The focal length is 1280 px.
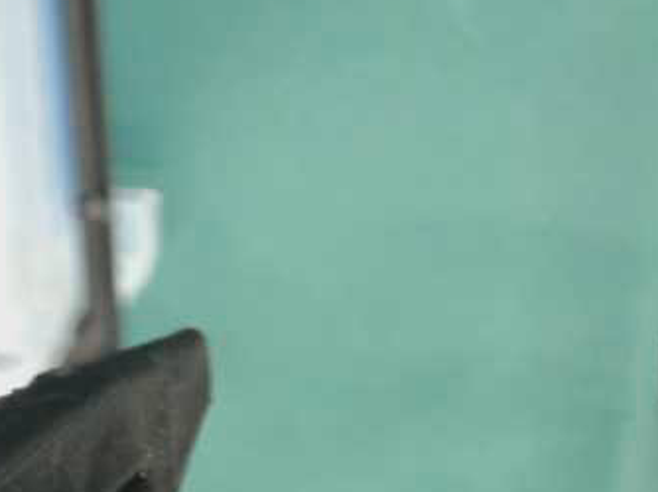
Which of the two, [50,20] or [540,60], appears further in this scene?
[540,60]

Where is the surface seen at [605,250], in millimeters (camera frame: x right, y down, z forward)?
(87, 1, 398)

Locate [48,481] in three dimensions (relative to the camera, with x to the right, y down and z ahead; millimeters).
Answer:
(-24, 20, 112)

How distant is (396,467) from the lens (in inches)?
17.12

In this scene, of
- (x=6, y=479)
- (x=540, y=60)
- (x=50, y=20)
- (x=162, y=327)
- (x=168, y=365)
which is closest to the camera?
(x=6, y=479)

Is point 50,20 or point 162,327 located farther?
point 162,327

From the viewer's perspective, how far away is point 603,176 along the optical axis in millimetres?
389

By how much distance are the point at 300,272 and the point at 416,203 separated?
0.044 metres

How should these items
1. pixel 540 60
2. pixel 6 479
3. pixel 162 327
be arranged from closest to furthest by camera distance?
pixel 6 479 → pixel 540 60 → pixel 162 327

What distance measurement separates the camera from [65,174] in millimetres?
293

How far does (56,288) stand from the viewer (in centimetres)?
26.3

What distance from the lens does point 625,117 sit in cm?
38.2

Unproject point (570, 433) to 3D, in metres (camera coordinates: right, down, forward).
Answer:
(0.081, 0.063, 0.423)

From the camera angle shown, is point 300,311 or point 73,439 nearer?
point 73,439

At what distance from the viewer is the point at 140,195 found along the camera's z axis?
397 mm

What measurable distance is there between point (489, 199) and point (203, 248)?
0.092 m

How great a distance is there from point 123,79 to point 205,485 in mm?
143

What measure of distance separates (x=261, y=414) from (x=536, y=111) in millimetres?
138

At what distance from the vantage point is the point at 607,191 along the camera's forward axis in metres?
0.391

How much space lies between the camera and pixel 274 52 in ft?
1.267

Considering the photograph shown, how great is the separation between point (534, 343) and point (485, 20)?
0.106 metres

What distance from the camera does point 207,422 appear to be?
43.5cm

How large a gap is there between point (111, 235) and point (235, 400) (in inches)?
5.29
